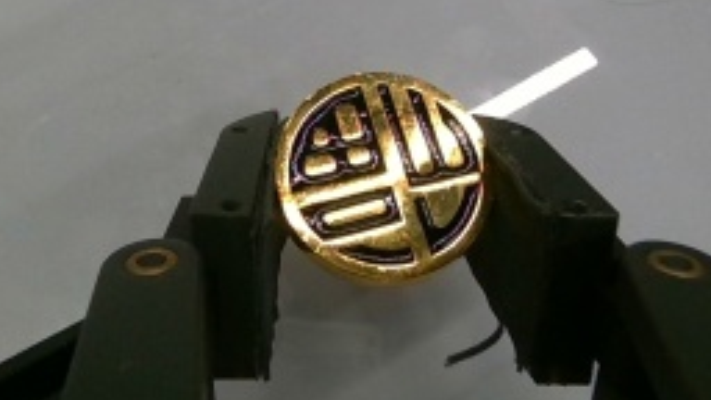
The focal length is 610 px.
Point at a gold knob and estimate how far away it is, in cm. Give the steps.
Location: (381, 176)
Edges: (276, 176), (484, 176)
Size in the image = 484 − 276 = 208 px
Physical size ≈ 2.9 cm
Depth = focal length × physical size / size in the image = 610 × 2.9 / 208 = 8.5 cm
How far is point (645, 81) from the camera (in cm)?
14.2
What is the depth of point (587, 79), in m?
0.141
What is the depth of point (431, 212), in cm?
8.3
